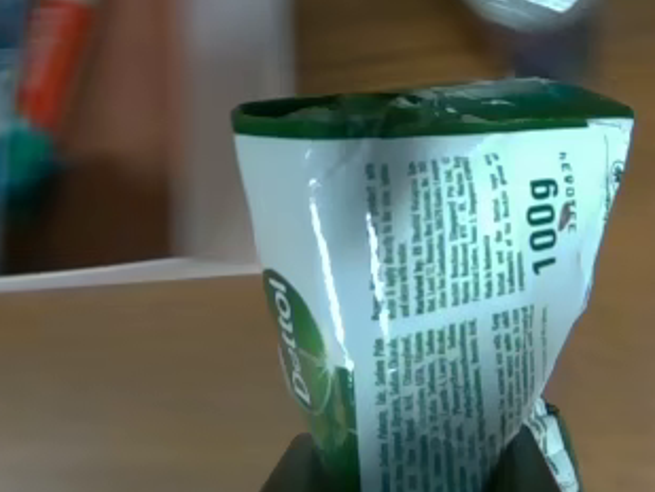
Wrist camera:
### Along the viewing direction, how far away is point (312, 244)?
2.7 in

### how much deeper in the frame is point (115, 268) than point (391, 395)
7.5 in

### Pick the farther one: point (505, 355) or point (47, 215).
Point (47, 215)

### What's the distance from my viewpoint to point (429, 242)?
2.7 in

